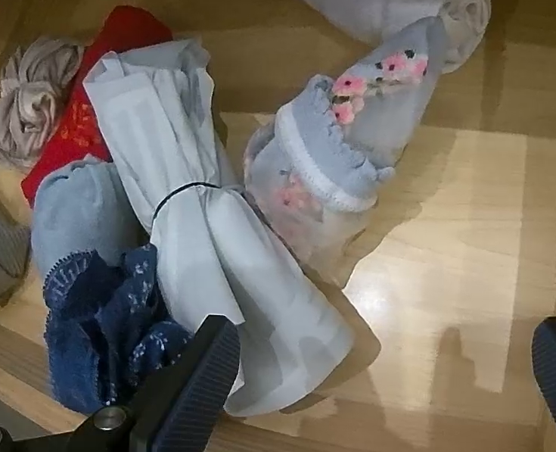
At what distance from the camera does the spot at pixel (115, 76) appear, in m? 0.211 m
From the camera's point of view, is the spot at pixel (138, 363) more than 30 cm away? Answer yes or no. no
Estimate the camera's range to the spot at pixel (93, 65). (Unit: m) 0.237 m
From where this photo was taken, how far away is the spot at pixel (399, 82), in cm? 16.0 cm
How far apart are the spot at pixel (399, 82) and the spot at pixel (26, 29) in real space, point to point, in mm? 318 mm
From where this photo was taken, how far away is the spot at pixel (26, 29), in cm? 31.7 cm
